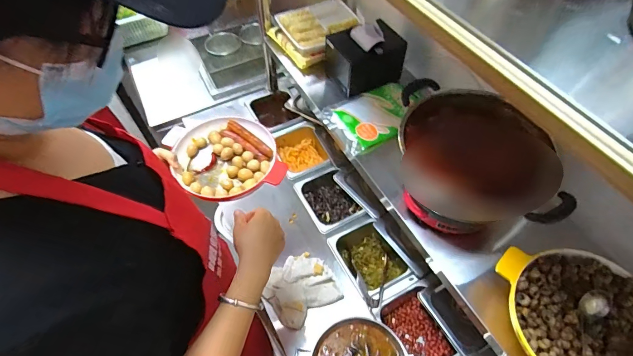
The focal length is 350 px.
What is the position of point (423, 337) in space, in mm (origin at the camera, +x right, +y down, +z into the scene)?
(247, 367, 810)

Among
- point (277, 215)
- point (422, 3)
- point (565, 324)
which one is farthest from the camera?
point (277, 215)

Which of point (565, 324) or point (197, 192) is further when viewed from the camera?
point (197, 192)

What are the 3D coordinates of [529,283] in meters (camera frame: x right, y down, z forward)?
(0.319, 0.159, 0.529)

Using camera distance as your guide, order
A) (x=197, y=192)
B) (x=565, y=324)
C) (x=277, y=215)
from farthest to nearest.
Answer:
(x=277, y=215)
(x=197, y=192)
(x=565, y=324)

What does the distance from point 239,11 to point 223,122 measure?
0.809 metres

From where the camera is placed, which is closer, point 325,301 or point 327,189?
point 325,301

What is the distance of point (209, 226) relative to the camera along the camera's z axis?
56.0cm

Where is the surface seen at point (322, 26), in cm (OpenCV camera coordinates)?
(1.5, -40.6, 95.7)

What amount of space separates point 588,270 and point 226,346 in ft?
1.779

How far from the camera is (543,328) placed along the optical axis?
0.501 m

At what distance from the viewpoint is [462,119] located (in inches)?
26.70

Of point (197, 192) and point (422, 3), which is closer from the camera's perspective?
point (422, 3)

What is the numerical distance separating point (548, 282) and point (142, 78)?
142.0 cm

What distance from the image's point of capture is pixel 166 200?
16.45 inches

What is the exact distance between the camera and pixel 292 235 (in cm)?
88.6

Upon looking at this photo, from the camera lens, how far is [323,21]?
978 millimetres

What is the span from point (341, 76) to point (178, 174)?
0.435 m

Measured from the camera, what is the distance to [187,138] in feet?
2.533

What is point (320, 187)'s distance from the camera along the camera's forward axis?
3.353ft

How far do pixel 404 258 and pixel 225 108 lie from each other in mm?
725

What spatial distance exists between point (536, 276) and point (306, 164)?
66.3 centimetres

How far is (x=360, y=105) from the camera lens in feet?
2.804
